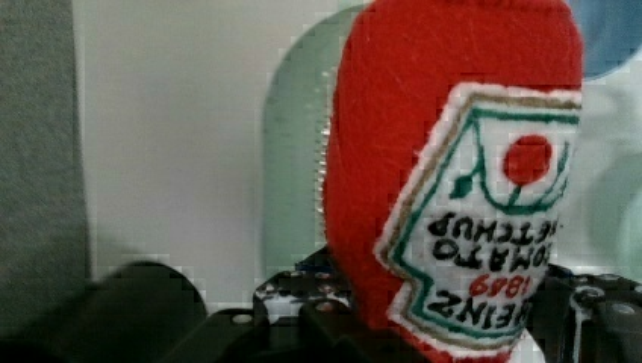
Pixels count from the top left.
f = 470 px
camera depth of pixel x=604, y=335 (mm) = 99
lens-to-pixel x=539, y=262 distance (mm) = 132
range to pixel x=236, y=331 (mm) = 99
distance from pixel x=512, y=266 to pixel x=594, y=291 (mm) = 21
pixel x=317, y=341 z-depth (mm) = 99
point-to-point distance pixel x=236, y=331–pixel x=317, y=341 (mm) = 17
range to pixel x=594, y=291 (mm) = 122
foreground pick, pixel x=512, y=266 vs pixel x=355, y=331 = pixel x=355, y=331
